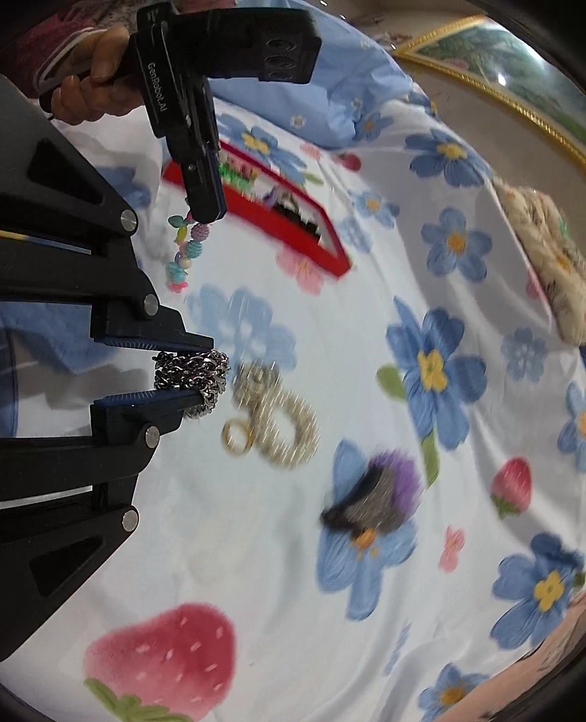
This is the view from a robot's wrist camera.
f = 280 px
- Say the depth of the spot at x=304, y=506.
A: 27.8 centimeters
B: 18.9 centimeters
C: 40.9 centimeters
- B
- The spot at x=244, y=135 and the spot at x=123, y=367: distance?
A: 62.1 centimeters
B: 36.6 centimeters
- A
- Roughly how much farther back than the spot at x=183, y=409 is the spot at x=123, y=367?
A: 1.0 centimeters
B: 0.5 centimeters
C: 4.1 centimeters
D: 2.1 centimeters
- C
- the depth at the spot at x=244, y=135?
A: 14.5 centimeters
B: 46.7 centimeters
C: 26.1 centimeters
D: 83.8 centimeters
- B
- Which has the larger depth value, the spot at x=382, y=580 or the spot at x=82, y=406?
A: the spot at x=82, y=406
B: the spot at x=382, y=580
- B
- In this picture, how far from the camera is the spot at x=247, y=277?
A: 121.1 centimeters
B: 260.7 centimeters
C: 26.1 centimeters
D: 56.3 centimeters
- C
